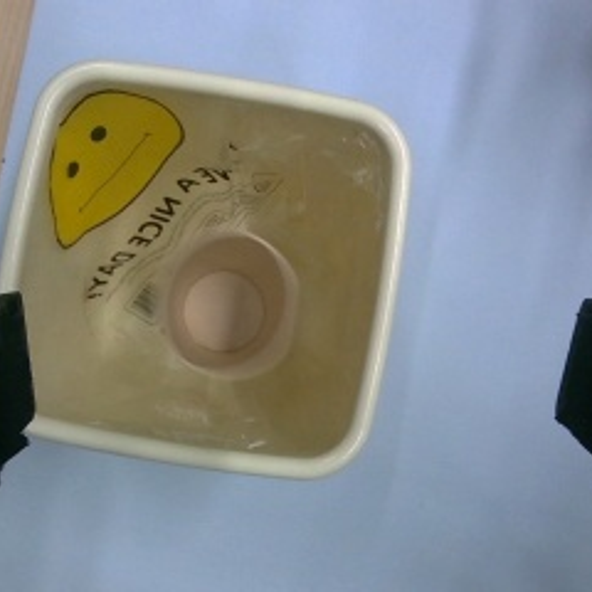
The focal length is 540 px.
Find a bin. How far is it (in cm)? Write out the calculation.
Position in the image: (388, 247)
Edge pixels: (4, 237), (394, 302)
Size in pixels = √((394 - 4)² + (302 - 237)²) = 395 px
True size ≈ 16.0 cm
Depth = focal length · true size / size in pixels = 540 · 16.0 / 395 = 21.9 cm
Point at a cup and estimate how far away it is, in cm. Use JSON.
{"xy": [223, 307], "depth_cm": 35.4}
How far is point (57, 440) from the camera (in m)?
0.21
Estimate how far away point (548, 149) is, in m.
0.37
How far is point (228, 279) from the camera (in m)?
0.35
